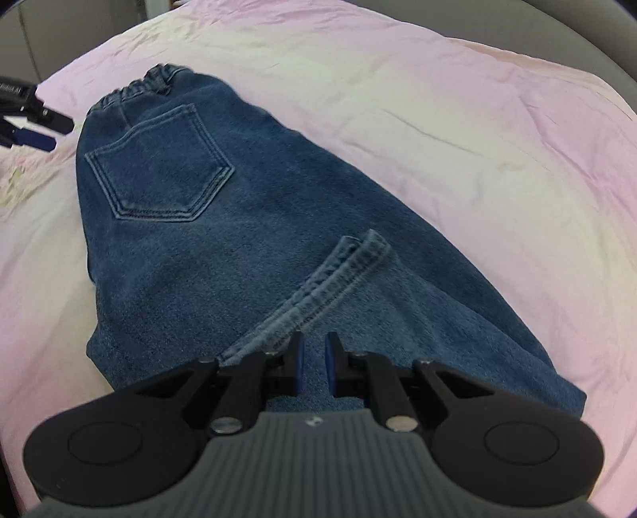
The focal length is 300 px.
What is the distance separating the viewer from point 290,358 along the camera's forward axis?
0.336 feet

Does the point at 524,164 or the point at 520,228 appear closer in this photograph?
the point at 520,228

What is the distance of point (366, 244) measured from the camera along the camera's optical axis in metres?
0.231

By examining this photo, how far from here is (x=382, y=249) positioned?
0.753 ft

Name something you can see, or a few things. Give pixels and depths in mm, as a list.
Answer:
- pink bed cover (458, 132): 341 mm

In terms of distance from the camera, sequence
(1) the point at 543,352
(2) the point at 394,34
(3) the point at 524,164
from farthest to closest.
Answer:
(2) the point at 394,34 > (3) the point at 524,164 > (1) the point at 543,352

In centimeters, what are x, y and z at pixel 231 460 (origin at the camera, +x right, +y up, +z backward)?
(-1.6, -3.5, -4.5)

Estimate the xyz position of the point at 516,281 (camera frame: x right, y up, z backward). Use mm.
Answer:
(191, -12, -240)

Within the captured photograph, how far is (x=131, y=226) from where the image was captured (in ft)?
0.765

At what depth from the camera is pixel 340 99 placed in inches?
14.02

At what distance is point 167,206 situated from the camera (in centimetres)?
24.4

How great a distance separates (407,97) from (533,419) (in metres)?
0.443

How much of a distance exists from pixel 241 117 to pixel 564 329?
16.45 inches

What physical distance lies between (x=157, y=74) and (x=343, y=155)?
0.992 ft

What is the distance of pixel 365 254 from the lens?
0.227 meters

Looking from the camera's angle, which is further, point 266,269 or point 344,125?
point 344,125

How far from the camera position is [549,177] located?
0.317 m

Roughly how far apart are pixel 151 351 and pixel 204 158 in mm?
192
